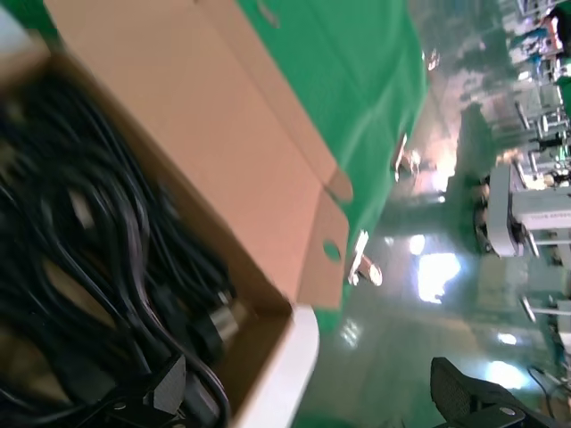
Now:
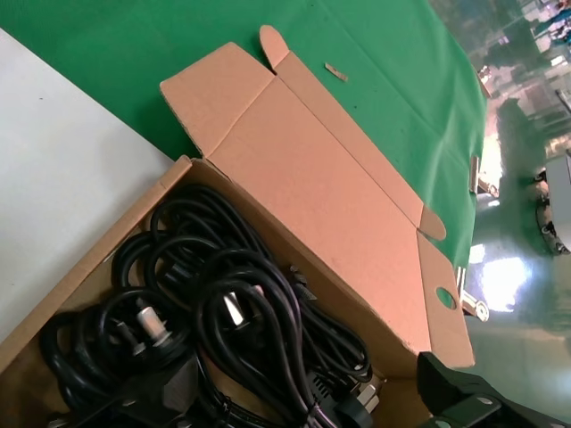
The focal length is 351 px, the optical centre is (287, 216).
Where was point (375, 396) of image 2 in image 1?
[234, 324]
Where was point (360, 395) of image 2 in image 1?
[215, 317]
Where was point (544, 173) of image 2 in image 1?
[488, 177]
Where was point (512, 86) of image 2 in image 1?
[480, 92]
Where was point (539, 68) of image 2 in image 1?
[506, 79]
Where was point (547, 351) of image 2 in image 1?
[459, 338]
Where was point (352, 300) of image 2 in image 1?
[219, 225]
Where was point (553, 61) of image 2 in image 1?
[520, 76]
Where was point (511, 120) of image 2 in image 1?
[470, 123]
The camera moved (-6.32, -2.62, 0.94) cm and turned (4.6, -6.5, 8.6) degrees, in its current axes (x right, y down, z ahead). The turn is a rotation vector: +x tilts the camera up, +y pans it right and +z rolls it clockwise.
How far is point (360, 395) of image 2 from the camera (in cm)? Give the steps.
Match in image 1: (215, 317)
Lens distortion: small
Without the rotation = (215, 317) rotated by (-4.6, 6.5, -8.6) degrees = (272, 353)
Disparity in x = 272 − 360 = -88 px
Pixels from centre = 272 − 287 = -15 px
Depth = (focal length × move right − pixels from centre × move ahead) ÷ disparity = (351 × (-6.32) − (-15) × 0.94) ÷ (-88) = (-2218.32 − (-14.1)) ÷ (-88) = -2204.22 ÷ (-88) = 25.0 cm
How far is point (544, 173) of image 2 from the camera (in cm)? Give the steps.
Match in image 1: (488, 177)
Lens distortion: small
Without the rotation = (488, 177) rotated by (-4.6, 6.5, -8.6) degrees = (536, 169)
Disparity in x = 536 − 544 = -8 px, too small to triangulate
Depth ≈ 320.6 cm
